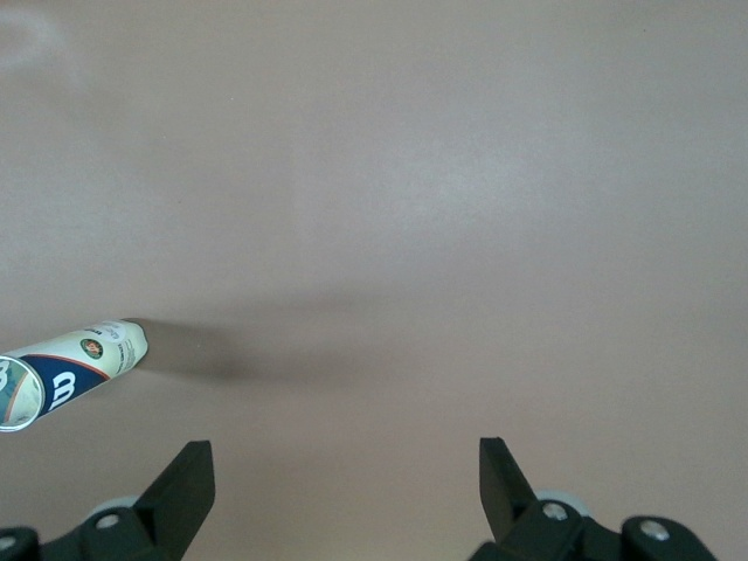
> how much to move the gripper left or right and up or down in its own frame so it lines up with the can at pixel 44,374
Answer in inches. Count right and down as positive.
(-12.5, 2.5)
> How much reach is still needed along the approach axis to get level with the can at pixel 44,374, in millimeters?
279
